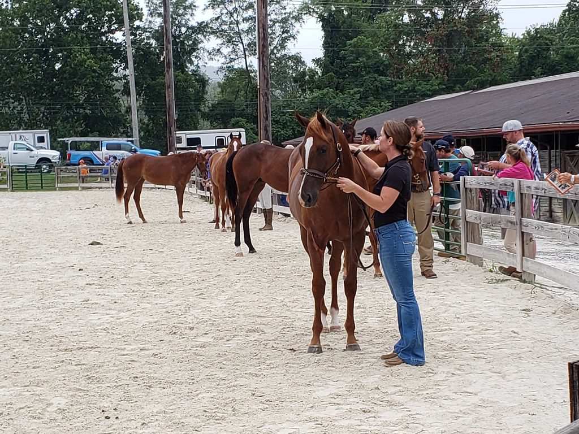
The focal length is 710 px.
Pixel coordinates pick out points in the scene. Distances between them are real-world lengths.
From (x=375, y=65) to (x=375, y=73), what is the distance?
57 centimetres

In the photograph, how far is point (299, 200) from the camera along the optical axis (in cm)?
530

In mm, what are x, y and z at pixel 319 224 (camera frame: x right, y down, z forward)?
(239, 56, 5586)

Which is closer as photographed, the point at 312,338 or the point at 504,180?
the point at 312,338

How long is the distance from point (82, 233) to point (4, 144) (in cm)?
3630

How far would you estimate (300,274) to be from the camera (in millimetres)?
9156

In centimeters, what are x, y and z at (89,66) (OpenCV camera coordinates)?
(-1453, -1095, 5144)

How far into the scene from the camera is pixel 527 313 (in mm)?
6664

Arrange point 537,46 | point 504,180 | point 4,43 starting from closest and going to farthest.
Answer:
point 504,180 < point 537,46 < point 4,43

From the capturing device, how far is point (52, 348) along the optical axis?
5.83m

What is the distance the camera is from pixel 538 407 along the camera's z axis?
4.20 m

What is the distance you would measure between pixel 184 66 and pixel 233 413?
53.6 metres

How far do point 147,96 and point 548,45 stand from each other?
95.3 feet

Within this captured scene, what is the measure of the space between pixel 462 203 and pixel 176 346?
504 centimetres

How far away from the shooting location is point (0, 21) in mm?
52656

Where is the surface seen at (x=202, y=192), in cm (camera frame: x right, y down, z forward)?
(-306, -87, 2492)

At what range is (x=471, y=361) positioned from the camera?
17.0ft

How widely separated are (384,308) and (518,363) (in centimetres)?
210

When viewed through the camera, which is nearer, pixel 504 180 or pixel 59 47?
pixel 504 180

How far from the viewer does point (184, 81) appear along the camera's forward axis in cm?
5328

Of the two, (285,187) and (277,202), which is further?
(277,202)

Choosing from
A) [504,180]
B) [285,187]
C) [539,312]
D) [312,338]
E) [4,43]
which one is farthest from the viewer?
[4,43]

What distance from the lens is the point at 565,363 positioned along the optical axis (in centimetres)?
511
